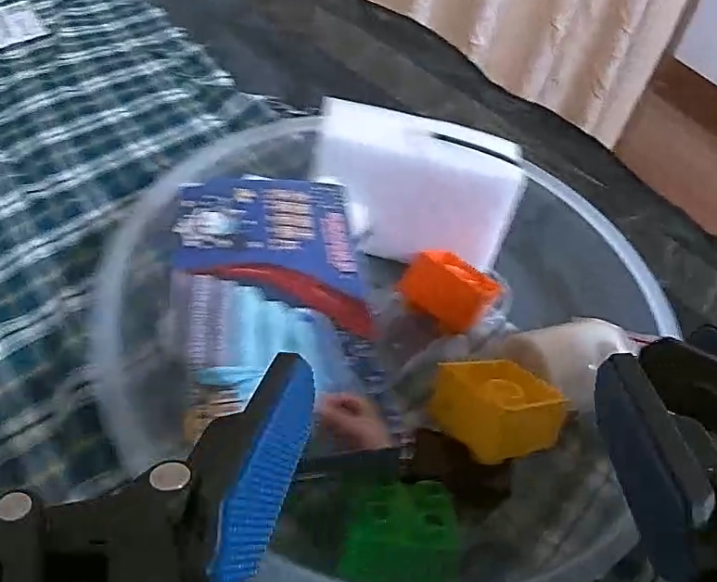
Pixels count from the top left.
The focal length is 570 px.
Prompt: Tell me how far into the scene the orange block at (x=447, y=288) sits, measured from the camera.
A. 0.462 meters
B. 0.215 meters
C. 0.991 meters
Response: B

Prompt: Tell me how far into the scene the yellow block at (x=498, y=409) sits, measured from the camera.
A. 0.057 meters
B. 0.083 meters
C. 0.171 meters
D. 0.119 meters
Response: C

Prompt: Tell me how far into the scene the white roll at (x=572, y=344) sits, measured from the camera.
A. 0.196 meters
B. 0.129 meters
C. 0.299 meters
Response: A

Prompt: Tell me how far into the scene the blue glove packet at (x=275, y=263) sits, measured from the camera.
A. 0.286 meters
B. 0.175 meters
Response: B

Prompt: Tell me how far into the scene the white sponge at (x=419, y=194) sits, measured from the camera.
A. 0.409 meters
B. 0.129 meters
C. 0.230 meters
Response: C

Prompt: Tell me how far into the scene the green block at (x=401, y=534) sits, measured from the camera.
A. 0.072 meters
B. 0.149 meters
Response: B

